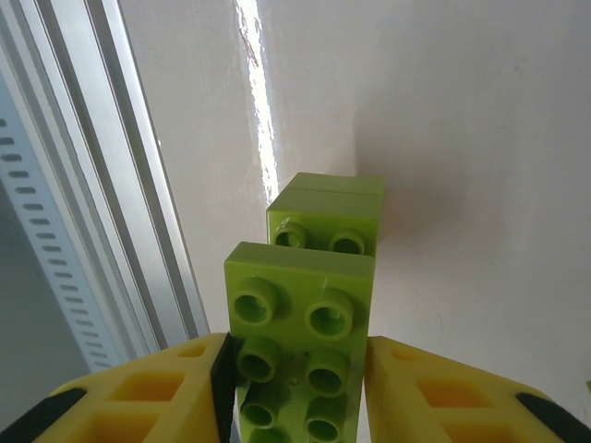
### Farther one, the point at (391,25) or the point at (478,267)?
the point at (478,267)

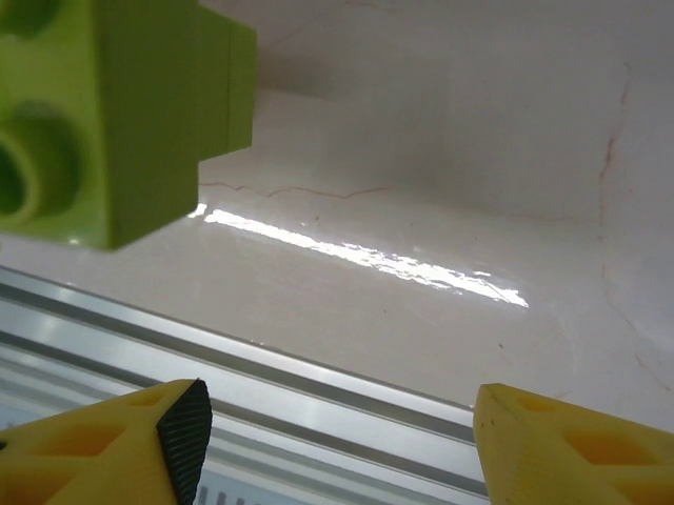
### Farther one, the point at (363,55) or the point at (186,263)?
the point at (186,263)

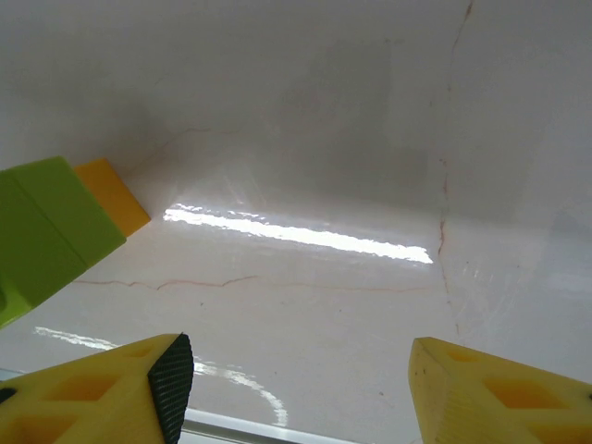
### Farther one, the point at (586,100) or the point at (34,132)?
the point at (34,132)

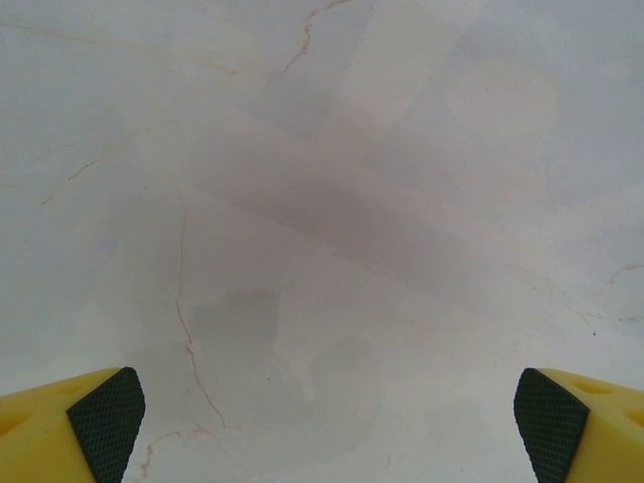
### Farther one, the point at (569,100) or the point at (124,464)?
the point at (569,100)

